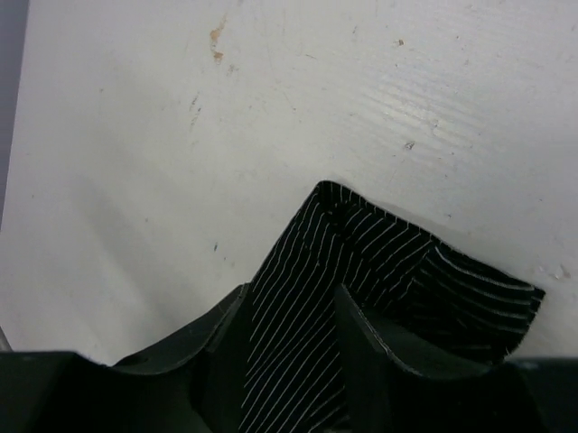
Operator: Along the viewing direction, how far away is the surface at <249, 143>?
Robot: 8.2 inches
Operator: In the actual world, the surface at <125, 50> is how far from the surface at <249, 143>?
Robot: 5.9 inches
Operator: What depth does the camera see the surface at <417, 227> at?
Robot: 6.1 inches
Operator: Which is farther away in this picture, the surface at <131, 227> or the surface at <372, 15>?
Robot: The surface at <131, 227>
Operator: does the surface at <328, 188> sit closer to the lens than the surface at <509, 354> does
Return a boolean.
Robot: False
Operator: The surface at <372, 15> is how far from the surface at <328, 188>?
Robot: 3.2 inches
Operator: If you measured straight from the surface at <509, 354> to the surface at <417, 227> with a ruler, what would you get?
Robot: 2.4 inches
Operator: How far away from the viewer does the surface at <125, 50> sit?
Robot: 10.7 inches
